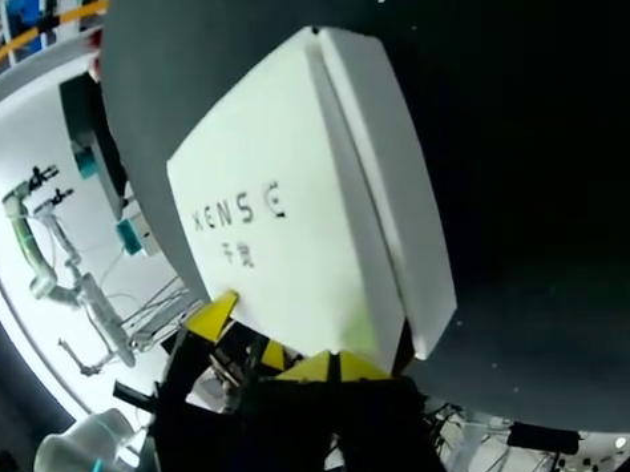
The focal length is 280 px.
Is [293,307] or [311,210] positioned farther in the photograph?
[293,307]

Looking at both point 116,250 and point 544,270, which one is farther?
point 116,250

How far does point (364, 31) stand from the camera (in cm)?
9.7

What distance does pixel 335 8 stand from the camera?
9.7cm

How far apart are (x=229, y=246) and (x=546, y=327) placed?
0.19 metres

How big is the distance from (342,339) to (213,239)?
113 millimetres

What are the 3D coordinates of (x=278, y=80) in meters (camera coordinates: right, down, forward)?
(-0.014, -0.056, 0.088)

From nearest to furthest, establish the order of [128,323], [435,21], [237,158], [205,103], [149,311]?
[435,21] → [237,158] → [205,103] → [128,323] → [149,311]

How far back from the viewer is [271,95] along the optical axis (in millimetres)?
94

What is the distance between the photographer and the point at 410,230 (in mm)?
101

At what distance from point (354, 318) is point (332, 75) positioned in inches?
3.45

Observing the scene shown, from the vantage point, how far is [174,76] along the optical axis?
21.9 cm

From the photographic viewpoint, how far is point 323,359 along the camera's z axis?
0.323 feet

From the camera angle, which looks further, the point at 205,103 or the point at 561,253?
the point at 205,103

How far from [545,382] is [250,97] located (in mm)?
225

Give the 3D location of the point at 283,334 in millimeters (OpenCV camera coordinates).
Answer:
(-18, 56, 153)

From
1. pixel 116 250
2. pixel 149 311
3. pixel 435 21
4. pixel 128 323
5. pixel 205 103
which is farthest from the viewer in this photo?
pixel 116 250

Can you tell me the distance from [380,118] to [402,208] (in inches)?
1.30

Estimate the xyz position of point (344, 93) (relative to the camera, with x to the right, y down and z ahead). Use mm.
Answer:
(9, -46, 82)

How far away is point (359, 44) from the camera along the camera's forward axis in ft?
0.28

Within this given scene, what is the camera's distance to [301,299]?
0.409ft

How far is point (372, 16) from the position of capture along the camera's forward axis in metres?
0.09

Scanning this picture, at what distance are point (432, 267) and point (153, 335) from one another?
1.89 meters
